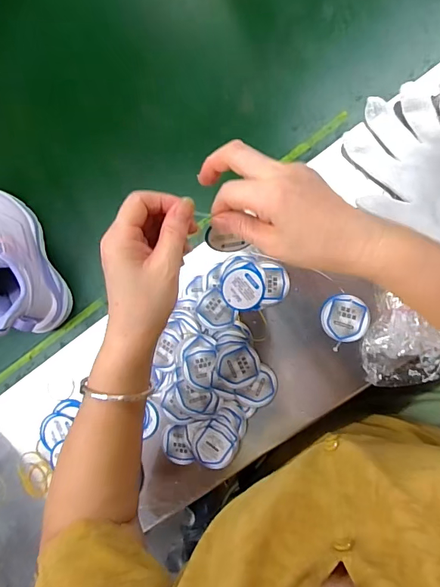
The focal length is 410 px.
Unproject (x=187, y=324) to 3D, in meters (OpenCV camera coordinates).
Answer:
(-0.037, 0.035, 0.466)

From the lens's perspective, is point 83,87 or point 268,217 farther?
point 83,87

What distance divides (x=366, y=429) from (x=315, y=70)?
0.436 m

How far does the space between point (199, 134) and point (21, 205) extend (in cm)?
24.9

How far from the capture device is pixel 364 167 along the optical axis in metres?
0.443

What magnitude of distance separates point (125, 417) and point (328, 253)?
0.693 feet

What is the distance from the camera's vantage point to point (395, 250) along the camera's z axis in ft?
0.926

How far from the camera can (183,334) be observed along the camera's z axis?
0.466 metres

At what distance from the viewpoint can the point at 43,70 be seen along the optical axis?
54.0 centimetres

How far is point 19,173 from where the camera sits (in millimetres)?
553

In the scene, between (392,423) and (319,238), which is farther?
(392,423)

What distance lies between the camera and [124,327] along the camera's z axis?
305 millimetres

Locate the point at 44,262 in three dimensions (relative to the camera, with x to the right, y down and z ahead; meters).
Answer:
(-0.219, -0.039, 0.512)

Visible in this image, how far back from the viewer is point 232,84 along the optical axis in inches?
20.26

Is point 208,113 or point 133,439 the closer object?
point 133,439

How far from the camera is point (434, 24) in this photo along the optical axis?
0.467m

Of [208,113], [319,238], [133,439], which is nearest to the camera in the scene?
[319,238]

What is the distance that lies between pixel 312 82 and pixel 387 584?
49.6cm

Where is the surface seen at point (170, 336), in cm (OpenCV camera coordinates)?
(-5.7, 4.9, 46.7)

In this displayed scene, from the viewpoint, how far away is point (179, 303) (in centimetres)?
47.4

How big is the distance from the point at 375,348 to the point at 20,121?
1.720 feet

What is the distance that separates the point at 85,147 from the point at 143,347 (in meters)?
0.334

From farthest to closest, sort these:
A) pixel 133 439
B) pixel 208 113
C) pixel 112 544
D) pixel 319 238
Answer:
pixel 208 113
pixel 133 439
pixel 112 544
pixel 319 238
